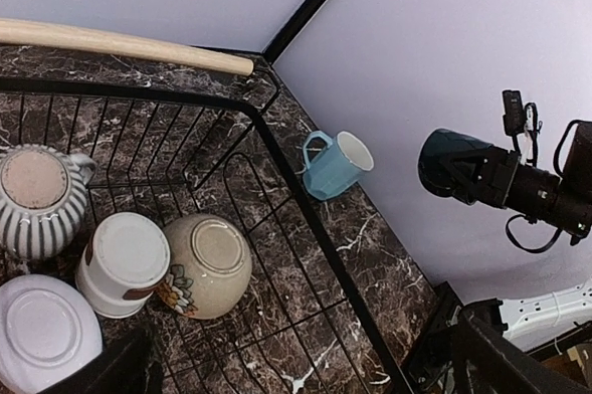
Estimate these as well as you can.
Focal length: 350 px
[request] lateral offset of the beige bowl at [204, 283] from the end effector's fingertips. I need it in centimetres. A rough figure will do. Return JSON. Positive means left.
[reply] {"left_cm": 9}
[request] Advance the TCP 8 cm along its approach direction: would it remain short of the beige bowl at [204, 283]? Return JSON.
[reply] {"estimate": true}
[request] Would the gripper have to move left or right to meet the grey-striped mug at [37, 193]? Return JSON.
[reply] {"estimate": "left"}
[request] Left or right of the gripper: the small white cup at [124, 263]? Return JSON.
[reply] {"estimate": "left"}
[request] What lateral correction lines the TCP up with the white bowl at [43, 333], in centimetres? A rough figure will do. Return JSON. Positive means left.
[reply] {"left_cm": 19}
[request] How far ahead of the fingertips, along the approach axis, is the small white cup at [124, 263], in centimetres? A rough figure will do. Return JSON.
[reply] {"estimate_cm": 11}
